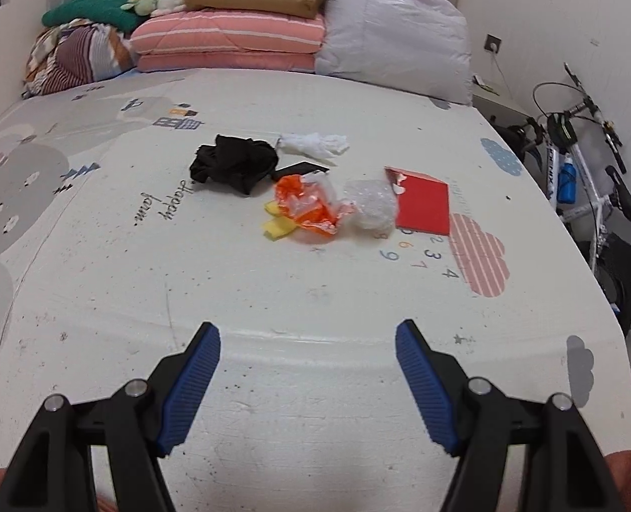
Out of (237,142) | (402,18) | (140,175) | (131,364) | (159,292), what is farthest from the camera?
(402,18)

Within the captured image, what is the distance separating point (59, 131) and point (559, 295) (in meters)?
1.086

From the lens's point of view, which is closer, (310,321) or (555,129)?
(310,321)

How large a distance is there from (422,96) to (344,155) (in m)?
0.494

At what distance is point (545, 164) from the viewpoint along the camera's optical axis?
3.186 feet

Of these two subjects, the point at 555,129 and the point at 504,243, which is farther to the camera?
the point at 555,129

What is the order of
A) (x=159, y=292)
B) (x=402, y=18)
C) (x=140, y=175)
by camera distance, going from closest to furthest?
(x=159, y=292)
(x=140, y=175)
(x=402, y=18)

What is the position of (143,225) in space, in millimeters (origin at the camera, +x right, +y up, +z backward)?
(-227, 39, -359)

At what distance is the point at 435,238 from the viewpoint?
423mm

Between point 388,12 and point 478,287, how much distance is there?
75.6cm

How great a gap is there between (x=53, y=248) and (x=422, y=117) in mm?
814

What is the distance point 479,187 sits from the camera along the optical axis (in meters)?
0.527

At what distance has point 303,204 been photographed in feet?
1.209

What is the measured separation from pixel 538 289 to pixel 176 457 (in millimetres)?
509

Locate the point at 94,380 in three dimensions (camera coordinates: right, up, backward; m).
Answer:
(-0.221, -0.128, -0.233)

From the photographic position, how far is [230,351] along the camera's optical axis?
0.283 metres

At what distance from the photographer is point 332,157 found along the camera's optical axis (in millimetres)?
489

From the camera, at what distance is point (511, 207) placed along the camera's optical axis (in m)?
0.501

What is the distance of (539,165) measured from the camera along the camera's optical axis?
1033 millimetres

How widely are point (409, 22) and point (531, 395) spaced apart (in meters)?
0.896

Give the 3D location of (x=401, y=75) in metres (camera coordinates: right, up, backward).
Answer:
(0.252, 0.517, -0.751)

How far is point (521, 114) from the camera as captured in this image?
103.8 cm

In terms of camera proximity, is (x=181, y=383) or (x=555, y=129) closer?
(x=181, y=383)
